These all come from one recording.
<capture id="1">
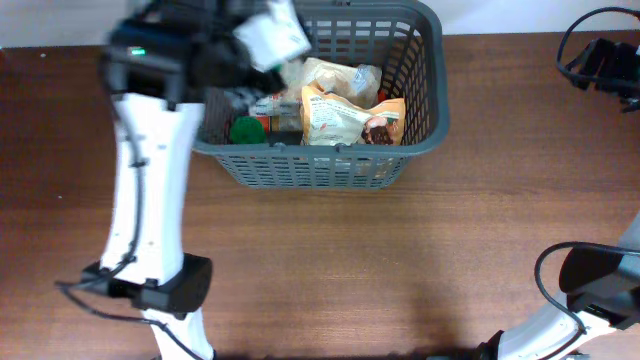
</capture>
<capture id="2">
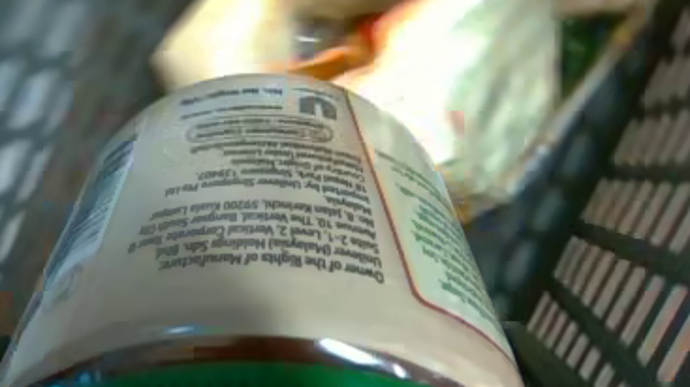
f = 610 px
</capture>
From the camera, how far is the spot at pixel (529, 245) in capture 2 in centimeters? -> 37.6
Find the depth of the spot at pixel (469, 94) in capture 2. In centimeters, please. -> 27.3
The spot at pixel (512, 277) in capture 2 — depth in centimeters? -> 38.2
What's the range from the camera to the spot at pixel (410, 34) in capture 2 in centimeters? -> 23.9
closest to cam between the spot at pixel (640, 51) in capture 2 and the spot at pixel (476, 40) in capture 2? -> spot at pixel (476, 40) in capture 2
